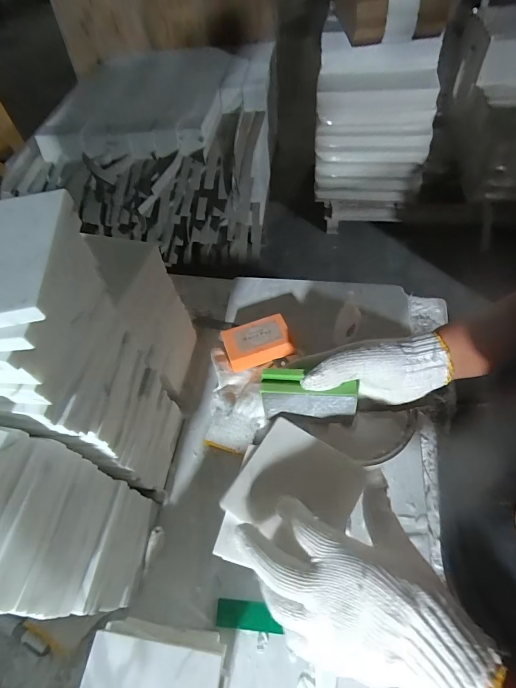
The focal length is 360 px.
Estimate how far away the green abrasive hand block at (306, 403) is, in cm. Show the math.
Edge pixels: (260, 393), (358, 393)
Actual size ≈ 9.9 cm
Size in pixels = 358 - 260 = 98 px
Depth = focal length × actual size / size in pixels = 360 × 9.9 / 98 = 36.4 cm
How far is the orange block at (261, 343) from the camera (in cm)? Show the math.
Edge pixels: (225, 353), (288, 333)
Actual size ≈ 9.5 cm
Size in pixels = √((288 - 225)² + (353 - 333)²) = 66 px
Depth = focal length × actual size / size in pixels = 360 × 9.5 / 66 = 51.8 cm
